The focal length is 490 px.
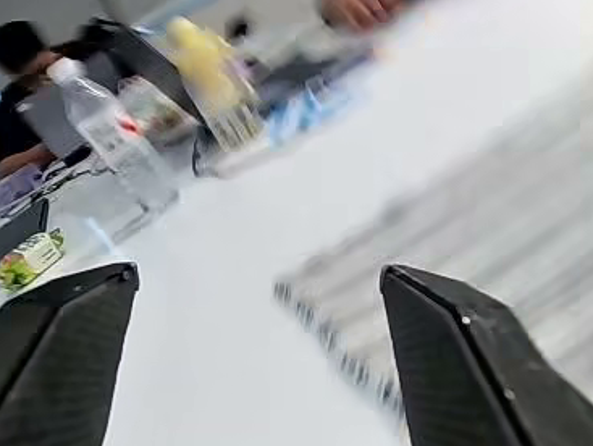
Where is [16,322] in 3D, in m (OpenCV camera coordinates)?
(-0.040, 0.014, 0.067)

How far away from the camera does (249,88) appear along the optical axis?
29.57 inches

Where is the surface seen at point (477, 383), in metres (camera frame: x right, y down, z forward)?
(0.023, 0.020, 0.062)

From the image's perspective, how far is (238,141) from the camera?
2.488ft

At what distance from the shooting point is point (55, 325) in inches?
2.62

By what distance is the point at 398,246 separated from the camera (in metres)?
0.38

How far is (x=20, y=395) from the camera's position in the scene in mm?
57

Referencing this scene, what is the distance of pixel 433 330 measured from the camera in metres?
0.08

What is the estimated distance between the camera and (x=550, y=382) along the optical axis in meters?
0.06

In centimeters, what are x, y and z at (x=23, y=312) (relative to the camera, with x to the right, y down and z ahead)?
(-4.0, 1.3, 6.9)

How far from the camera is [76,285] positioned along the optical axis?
0.08 metres

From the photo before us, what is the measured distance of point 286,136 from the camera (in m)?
0.76
